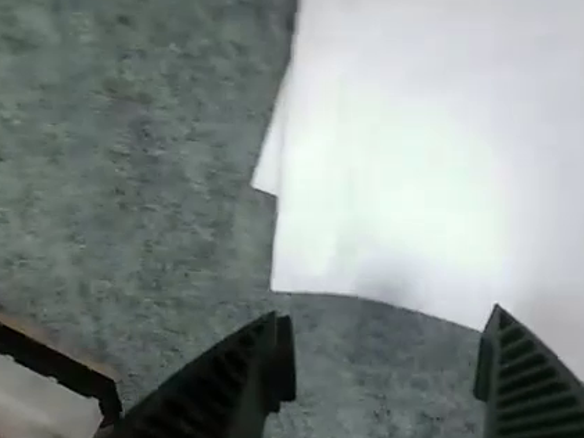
<question>How far back from the lens is the surface at [450, 419]?</question>
<answer>191 millimetres</answer>
<question>Find the depth of the surface at [89, 110].</question>
<answer>159 millimetres</answer>
<question>Please report the distance between the lens and the surface at [61, 6].</question>
<answer>146 millimetres</answer>
<question>What's the depth to the surface at [502, 94]?</question>
<answer>135 millimetres</answer>
<question>is the surface at [296, 94] closer than 90 millimetres to the camera
Return a boolean.</question>
<answer>False</answer>
<question>Estimate, in the real 3D scene, the distance from the surface at [89, 110] to the surface at [273, 51].</question>
<answer>50 millimetres</answer>
<question>In this picture, how far from the camera is the surface at [164, 111]?</question>
<answer>156 millimetres</answer>
<question>Depth to the surface at [273, 51], please.</question>
<answer>143 millimetres</answer>
